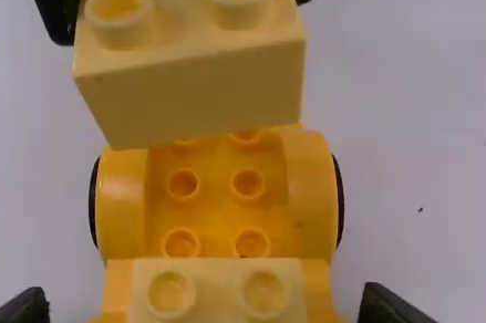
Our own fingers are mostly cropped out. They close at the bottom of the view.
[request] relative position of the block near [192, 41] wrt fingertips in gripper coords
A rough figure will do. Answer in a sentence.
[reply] Getting the fingertips onto the block near [192, 41] requires moving 2 mm left, 60 mm up and 9 mm back.
